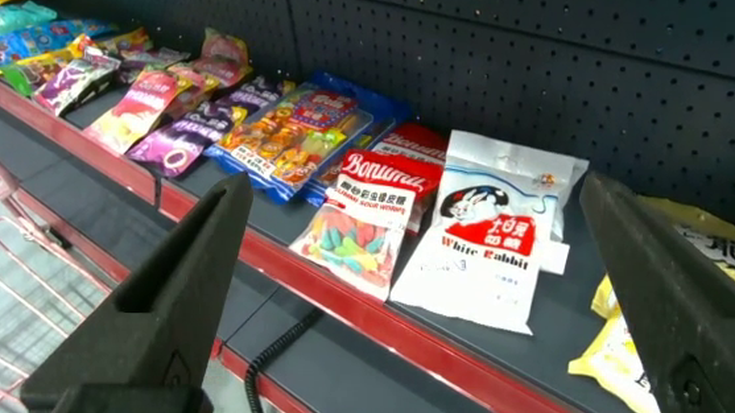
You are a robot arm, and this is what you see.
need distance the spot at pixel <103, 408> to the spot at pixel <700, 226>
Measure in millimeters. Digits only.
576
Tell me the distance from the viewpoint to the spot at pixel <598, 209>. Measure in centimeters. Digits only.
11.7
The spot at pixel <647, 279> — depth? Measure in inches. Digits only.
3.6
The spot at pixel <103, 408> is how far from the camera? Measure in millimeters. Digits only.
63
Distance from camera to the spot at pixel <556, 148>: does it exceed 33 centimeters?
Yes
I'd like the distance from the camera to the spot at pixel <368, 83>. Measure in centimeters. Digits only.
67.0
